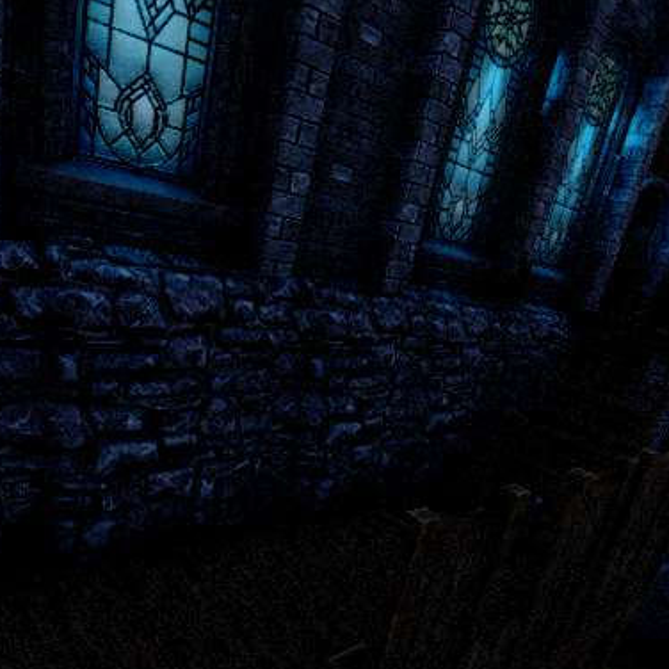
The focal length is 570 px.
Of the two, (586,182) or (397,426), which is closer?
(397,426)

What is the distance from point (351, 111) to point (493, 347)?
447 centimetres

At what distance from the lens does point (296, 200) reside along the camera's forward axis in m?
6.46

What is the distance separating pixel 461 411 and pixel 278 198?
190 inches

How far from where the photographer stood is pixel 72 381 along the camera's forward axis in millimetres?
5106

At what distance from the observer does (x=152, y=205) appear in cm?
572

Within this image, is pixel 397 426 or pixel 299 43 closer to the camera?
pixel 299 43

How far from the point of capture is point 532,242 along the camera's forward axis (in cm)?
973

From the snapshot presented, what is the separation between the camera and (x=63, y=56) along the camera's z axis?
5.09m

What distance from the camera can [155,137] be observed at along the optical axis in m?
5.83

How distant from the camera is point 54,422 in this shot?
16.8 ft

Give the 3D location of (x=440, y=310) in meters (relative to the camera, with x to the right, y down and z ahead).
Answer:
(1.59, -0.31, 8.68)

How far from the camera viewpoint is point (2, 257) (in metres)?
4.89

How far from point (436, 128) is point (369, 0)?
1580mm

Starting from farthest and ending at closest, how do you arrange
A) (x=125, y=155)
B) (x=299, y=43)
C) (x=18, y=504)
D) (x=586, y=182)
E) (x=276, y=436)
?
(x=586, y=182) > (x=276, y=436) > (x=299, y=43) > (x=125, y=155) > (x=18, y=504)

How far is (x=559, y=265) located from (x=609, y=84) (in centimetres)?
314

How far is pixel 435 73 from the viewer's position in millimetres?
7331

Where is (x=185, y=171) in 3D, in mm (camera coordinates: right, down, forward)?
(-1522, -1619, 6107)

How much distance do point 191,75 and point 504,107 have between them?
16.8 ft

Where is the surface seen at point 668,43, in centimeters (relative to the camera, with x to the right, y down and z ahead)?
(600, -512, 1112)

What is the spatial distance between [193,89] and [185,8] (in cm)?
66

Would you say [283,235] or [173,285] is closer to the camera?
[173,285]

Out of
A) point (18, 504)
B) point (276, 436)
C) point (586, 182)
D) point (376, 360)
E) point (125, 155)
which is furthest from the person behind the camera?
point (586, 182)
